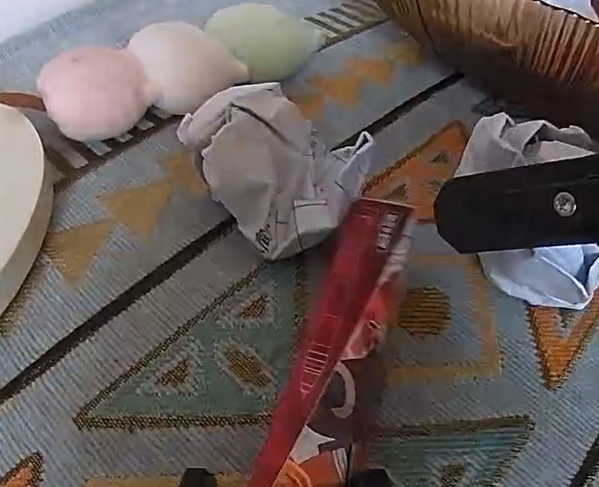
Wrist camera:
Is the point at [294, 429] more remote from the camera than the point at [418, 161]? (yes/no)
no
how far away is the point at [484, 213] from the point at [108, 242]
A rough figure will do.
4 in
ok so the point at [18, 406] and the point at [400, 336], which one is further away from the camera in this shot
the point at [400, 336]
